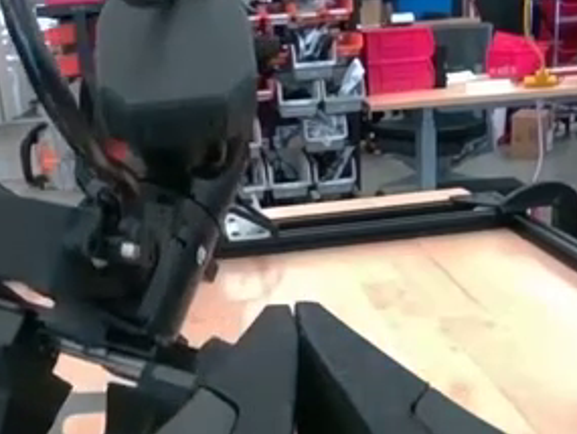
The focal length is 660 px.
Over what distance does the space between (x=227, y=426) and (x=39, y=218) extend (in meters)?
0.193

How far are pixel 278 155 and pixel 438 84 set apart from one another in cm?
55.2

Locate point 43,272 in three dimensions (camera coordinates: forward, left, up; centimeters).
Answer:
(23.5, 9.0, -2.0)

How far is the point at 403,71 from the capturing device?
2.039m

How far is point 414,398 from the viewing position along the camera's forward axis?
0.073 meters

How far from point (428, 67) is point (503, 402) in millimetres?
1755

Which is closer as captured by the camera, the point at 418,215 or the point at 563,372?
the point at 563,372

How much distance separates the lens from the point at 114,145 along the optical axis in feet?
0.731

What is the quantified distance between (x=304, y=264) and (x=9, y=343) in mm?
407

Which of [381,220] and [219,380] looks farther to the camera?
[381,220]

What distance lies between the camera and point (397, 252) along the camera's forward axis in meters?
0.669

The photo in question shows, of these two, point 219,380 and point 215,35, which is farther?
point 215,35

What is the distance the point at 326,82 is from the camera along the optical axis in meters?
1.857

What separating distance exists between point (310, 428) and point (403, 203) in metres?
0.694

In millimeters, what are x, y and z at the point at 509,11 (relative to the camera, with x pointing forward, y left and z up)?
(3530, -1134, 1066)

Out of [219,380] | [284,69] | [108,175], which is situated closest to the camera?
[219,380]

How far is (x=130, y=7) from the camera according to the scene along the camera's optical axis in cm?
23.0

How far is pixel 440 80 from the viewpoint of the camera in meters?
2.064

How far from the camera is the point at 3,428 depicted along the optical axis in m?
0.265

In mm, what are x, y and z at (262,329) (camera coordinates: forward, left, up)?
(94, 4, -16)

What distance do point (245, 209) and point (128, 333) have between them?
45.9cm

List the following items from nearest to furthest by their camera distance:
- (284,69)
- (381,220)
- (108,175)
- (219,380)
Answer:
(219,380) < (108,175) < (381,220) < (284,69)

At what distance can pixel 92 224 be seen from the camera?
0.742 ft
